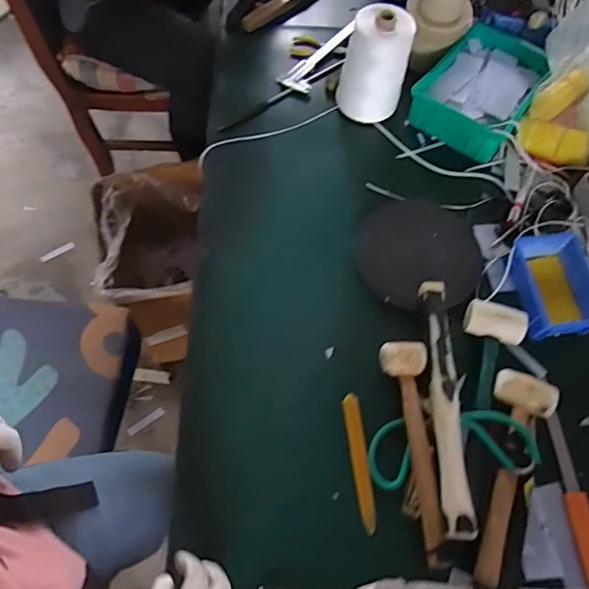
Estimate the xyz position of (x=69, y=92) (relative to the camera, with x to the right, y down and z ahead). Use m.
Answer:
(-0.607, -0.545, 1.273)

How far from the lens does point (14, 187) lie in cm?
161.8

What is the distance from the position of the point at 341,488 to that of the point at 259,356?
0.653 feet

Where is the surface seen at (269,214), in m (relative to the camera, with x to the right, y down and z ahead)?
(-0.040, -0.128, 0.757)

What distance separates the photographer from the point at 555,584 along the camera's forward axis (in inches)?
21.77

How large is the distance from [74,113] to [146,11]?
419 mm

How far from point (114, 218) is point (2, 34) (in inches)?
53.64

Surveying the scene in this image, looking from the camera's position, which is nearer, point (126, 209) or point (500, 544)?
point (500, 544)

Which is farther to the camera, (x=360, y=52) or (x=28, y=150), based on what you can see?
(x=28, y=150)

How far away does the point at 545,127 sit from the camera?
80.4 centimetres

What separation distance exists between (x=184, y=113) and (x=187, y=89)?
0.282 ft

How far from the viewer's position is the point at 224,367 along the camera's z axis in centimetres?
63.6

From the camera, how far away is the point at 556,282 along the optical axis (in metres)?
0.73

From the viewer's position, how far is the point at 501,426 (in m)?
0.60

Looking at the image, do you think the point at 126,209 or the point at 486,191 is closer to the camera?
the point at 486,191

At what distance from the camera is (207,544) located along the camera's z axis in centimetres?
54.3

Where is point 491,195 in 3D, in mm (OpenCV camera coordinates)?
(329, -166, 794)

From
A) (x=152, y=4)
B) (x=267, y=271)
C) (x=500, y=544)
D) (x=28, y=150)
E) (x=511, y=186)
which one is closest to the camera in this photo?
(x=500, y=544)

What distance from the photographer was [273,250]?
727 millimetres

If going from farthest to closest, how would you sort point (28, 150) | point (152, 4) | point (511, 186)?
point (28, 150), point (152, 4), point (511, 186)

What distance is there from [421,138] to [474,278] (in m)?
0.29

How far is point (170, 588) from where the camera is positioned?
47.1 centimetres

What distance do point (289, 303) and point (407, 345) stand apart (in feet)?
0.57
